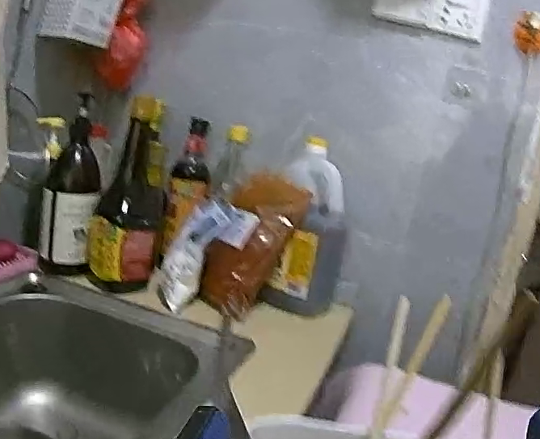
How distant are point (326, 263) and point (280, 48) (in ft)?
1.17

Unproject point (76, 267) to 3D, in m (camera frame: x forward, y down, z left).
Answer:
(0.693, 0.061, 0.288)

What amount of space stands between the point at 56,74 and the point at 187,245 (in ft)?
1.22

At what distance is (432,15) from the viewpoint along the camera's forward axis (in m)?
0.69

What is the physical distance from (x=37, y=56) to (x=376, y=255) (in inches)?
24.54

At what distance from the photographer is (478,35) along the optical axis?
678 millimetres

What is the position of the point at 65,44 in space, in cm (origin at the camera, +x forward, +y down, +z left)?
(72.6, -28.8, 34.2)

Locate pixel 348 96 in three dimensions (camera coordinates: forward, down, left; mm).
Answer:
(753, -193, -115)

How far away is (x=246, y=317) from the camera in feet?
2.19

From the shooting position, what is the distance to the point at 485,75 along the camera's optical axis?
27.05 inches

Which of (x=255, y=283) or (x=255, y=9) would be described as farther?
(x=255, y=9)

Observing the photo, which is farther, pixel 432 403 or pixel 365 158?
pixel 365 158

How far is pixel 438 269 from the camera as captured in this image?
0.74 m

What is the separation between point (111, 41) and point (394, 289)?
0.61 m

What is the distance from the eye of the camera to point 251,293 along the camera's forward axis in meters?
0.67

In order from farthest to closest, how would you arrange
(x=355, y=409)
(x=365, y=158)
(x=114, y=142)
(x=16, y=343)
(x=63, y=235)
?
1. (x=114, y=142)
2. (x=365, y=158)
3. (x=63, y=235)
4. (x=16, y=343)
5. (x=355, y=409)

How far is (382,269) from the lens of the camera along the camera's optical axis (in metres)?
0.76

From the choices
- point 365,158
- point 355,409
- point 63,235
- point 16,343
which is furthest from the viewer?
point 365,158

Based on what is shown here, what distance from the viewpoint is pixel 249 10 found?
2.582 ft

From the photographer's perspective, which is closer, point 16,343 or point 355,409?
point 355,409

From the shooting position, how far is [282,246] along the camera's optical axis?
687 millimetres

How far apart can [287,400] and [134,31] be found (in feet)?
2.08

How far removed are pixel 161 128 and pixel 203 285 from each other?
12.51 inches
